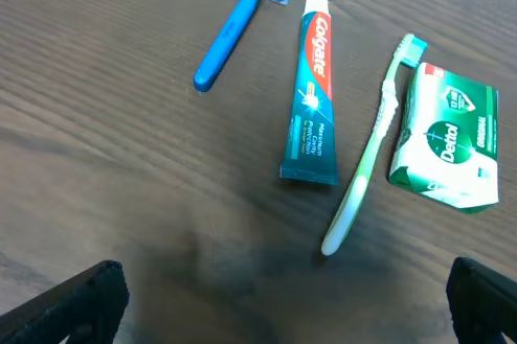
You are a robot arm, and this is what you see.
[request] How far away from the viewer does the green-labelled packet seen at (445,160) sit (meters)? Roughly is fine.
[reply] About 0.19 meters from the camera.
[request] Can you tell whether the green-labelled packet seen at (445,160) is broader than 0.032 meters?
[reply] Yep.
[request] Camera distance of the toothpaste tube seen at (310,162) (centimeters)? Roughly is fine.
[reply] It's about 19 centimeters away.
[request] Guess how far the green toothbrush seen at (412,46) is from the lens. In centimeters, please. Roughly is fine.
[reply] 25 centimeters.
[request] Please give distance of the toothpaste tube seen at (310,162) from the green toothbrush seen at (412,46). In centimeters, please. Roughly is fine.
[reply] Roughly 13 centimeters in a straight line.
